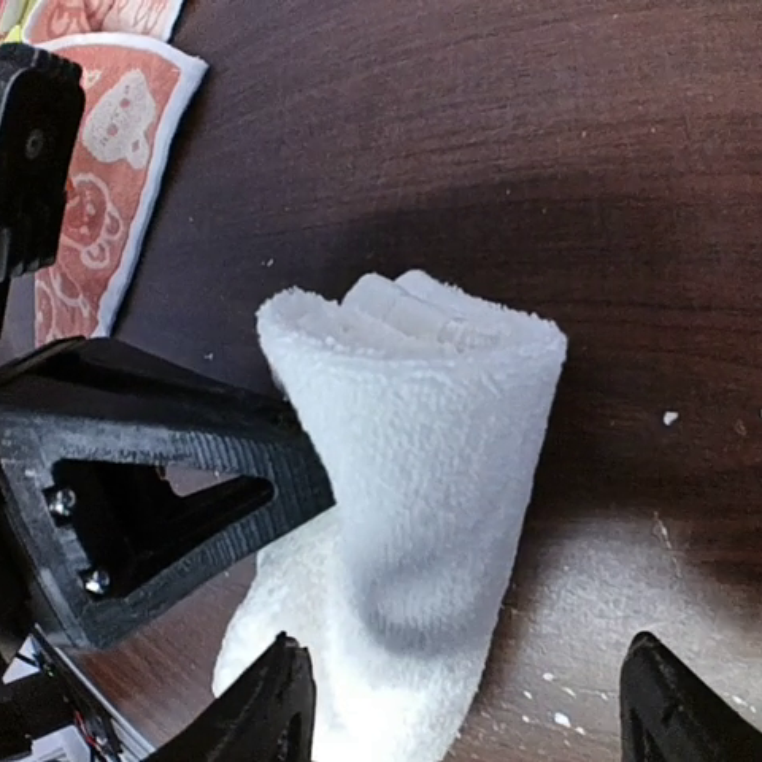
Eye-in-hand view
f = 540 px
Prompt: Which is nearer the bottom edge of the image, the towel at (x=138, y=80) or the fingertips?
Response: The fingertips

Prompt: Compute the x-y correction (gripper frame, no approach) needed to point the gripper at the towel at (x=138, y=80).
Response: Left by 15.4 centimetres, then up by 13.8 centimetres

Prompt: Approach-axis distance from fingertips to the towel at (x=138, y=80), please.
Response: 17.7 centimetres

